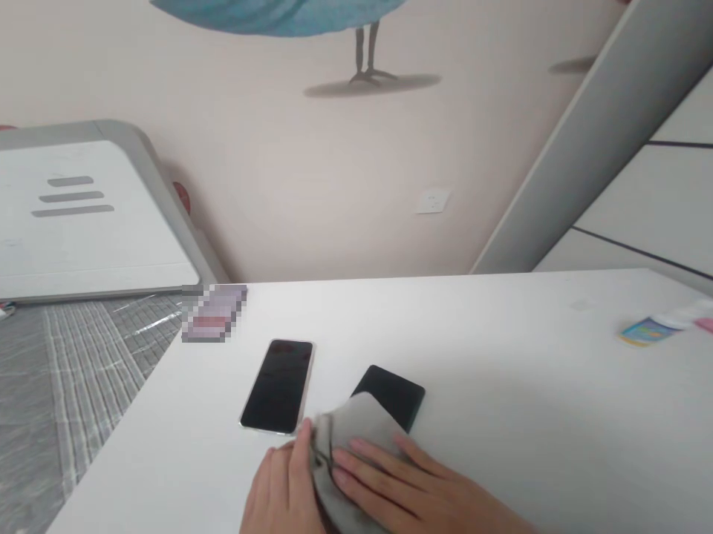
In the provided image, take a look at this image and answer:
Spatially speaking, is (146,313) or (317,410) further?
(146,313)

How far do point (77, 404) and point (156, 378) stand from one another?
1.167ft

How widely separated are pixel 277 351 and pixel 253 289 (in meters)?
0.211

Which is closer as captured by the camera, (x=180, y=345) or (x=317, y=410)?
(x=317, y=410)

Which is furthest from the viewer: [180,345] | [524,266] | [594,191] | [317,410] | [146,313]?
[524,266]

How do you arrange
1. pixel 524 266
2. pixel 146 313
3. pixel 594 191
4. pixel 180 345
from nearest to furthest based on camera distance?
pixel 180 345 → pixel 146 313 → pixel 594 191 → pixel 524 266

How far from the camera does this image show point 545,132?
0.961 m

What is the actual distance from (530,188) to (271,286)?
0.839 metres

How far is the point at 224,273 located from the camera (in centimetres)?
76.2

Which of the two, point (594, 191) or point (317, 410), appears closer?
point (317, 410)

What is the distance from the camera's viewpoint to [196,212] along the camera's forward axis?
650 millimetres

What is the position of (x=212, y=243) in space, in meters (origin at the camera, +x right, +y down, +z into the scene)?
(-0.474, -0.104, 0.697)

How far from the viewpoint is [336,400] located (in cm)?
30.1

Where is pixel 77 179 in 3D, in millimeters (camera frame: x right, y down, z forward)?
(-631, -268, 420)

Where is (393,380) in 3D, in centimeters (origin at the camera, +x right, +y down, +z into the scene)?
(4.5, 19.7, 32.0)

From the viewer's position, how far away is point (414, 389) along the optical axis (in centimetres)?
31.1

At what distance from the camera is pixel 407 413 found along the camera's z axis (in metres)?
0.285

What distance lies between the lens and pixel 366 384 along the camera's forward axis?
0.310 metres

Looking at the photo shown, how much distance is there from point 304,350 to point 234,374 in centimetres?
10.9

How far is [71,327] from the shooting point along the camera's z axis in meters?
0.548

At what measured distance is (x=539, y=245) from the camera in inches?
33.79

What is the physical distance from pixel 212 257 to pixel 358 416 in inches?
28.03

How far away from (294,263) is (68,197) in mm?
624
